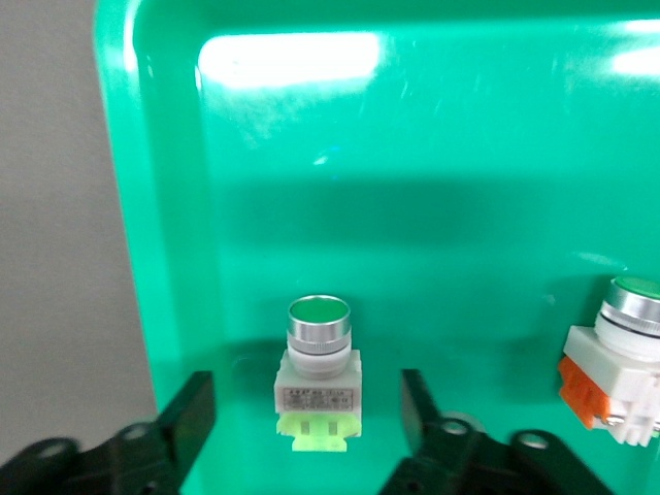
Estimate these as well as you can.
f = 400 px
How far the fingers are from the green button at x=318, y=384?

Around 0.8 cm to the green button at x=318, y=384.

